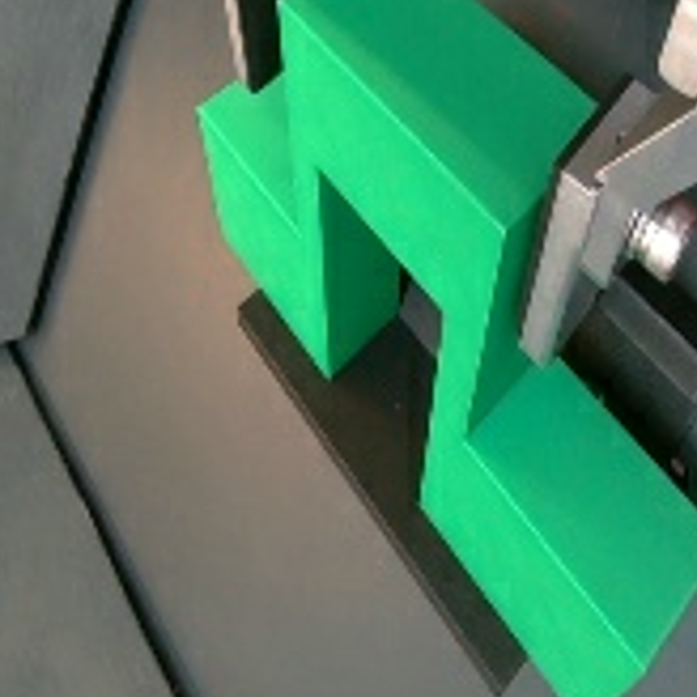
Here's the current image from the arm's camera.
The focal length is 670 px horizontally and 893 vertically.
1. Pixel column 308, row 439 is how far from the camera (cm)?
25.7cm.
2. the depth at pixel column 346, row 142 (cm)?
The depth is 13.4cm.
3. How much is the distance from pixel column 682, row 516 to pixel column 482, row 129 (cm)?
That's roughly 8.0cm.
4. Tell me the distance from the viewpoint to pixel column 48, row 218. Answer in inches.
Pixel column 48, row 218 sits about 13.4in away.
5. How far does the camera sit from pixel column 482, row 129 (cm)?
That's 11.5cm.
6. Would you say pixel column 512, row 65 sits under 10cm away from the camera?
no
